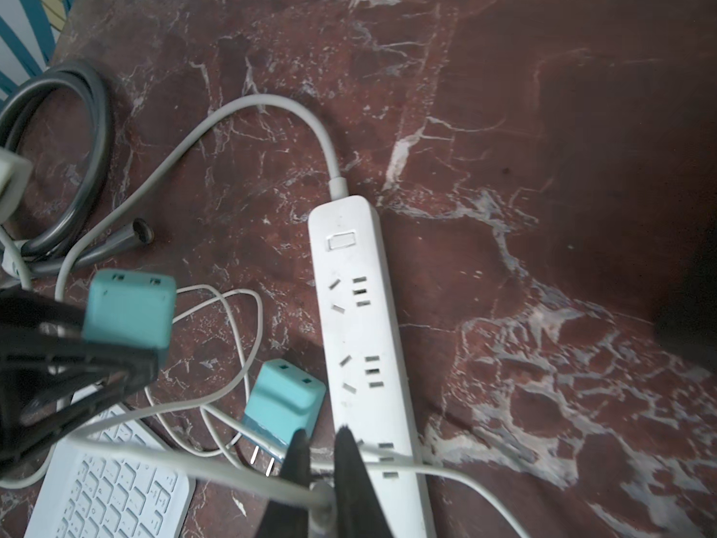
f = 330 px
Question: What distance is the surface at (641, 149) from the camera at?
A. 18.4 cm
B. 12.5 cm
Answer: A. 18.4 cm

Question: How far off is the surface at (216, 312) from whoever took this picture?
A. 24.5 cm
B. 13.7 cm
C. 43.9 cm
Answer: A. 24.5 cm

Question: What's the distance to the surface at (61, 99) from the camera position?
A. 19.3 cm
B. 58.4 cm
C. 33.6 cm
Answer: C. 33.6 cm

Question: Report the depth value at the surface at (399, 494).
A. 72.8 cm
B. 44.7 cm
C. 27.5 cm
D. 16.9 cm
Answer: D. 16.9 cm

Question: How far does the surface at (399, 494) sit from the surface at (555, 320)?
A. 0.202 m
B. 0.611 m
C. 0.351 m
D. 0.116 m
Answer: D. 0.116 m

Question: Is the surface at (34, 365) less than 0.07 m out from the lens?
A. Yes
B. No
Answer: B. No

